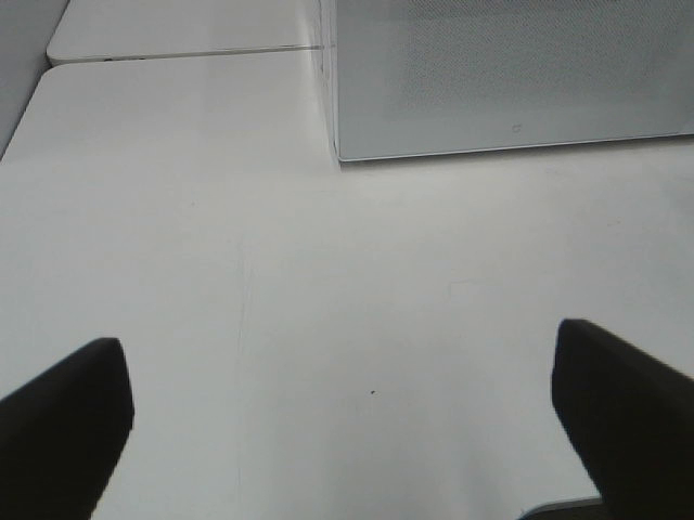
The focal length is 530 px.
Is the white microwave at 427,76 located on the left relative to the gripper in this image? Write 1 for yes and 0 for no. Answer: 0
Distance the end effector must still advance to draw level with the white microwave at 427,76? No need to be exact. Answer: 15 in.
